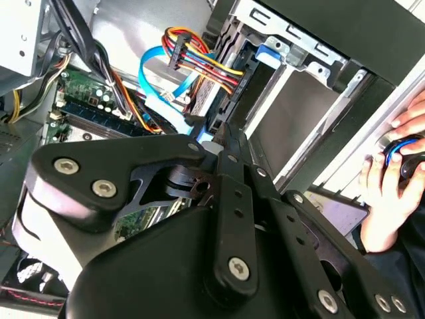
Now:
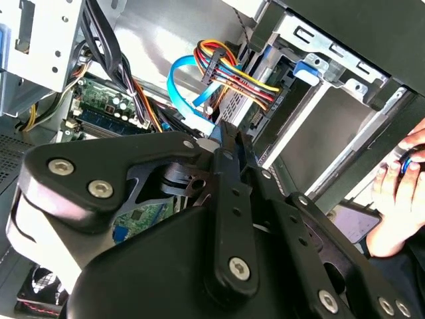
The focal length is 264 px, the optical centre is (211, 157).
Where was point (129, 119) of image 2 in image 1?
[112, 111]
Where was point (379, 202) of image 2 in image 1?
[366, 194]
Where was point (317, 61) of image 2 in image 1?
[278, 44]
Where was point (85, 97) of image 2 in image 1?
[69, 89]
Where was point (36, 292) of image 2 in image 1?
[21, 281]
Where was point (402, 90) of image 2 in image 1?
[363, 72]
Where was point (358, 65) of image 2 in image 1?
[317, 47]
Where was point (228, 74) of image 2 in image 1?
[195, 59]
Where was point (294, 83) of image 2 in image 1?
[258, 67]
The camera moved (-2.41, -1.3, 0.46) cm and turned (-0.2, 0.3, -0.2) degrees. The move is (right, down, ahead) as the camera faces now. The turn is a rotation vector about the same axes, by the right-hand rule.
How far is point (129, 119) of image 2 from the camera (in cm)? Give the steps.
Match in image 1: (112, 111)
Lens distortion: small
Corrected for the turn = (112, 111) rotated by (0.2, -0.3, 0.2) degrees = (111, 110)
Parallax in x = 111 - 129 = -18 px
Pixels from centre = 111 - 211 = -100 px
Depth = (focal length · move right - pixels from centre · move ahead) / parallax = (264 · (-2.41) - (-100) · 0.46) / (-18) = (-636.24 - (-46)) / (-18) = -590.24 / (-18) = 32.8 cm
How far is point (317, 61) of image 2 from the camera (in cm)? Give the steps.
Match in image 1: (278, 44)
Lens distortion: small
Corrected for the turn = (278, 44) rotated by (0.2, -0.3, 0.2) degrees = (277, 43)
Parallax in x = 277 - 317 = -40 px
Pixels from centre = 277 - 211 = 66 px
Depth = (focal length · move right - pixels from centre · move ahead) / parallax = (264 · (-2.41) - 66 · 0.46) / (-40) = (-636.24 - 30.36) / (-40) = -666.6 / (-40) = 16.7 cm
